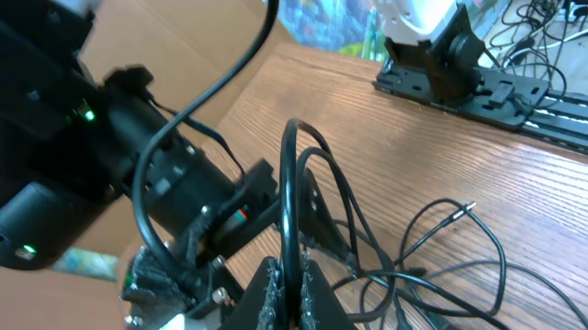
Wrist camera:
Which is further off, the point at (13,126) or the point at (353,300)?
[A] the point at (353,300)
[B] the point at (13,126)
A
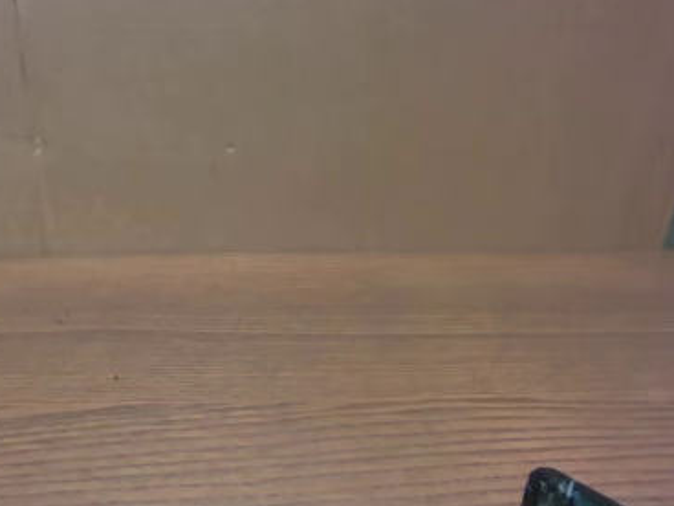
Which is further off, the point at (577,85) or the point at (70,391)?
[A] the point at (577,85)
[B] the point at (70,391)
A
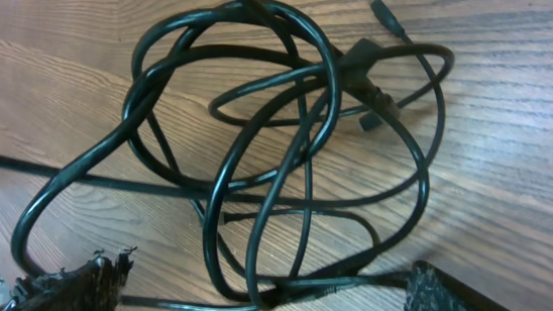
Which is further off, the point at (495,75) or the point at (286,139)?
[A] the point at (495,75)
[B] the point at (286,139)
B
